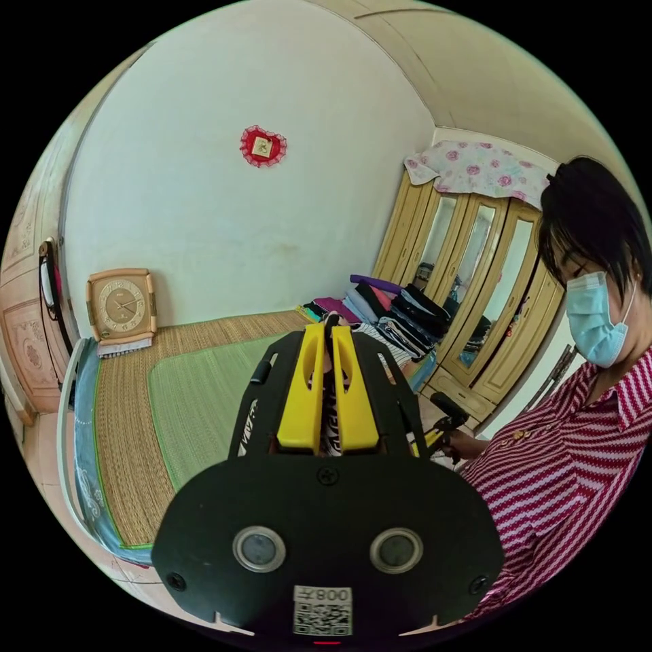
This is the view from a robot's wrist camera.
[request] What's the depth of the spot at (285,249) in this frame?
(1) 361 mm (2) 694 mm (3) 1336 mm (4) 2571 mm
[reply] 3
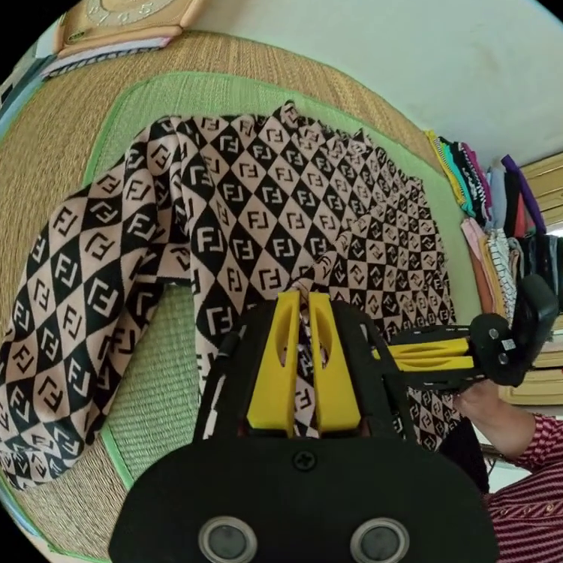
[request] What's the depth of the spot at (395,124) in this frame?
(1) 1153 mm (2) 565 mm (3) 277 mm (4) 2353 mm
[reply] 2
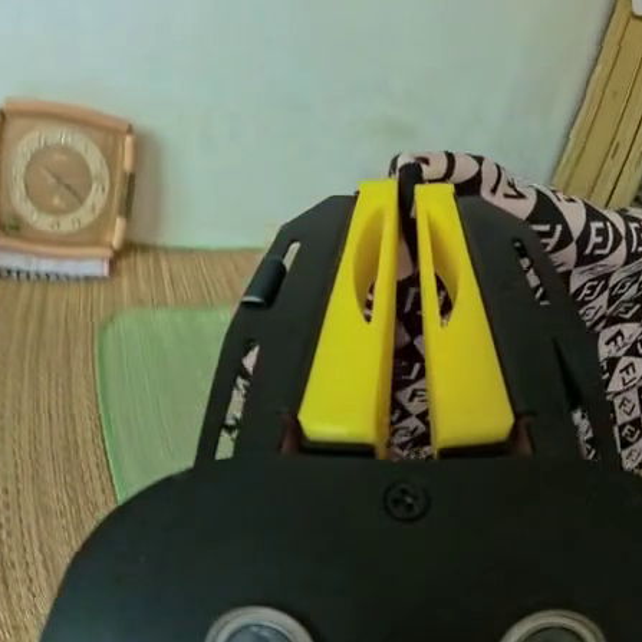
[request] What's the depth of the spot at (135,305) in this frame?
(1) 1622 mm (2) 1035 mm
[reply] 2
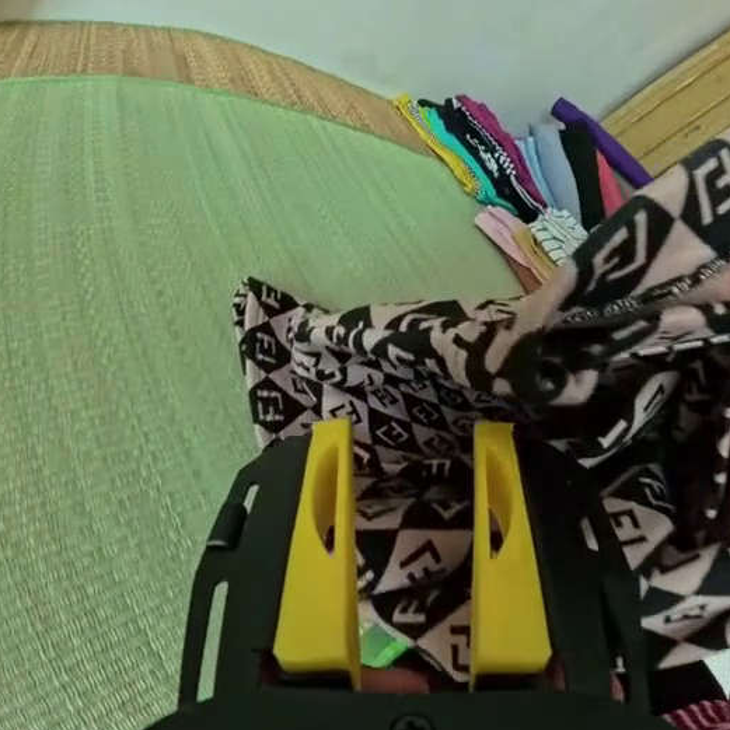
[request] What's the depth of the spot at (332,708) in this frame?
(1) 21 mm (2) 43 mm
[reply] 2
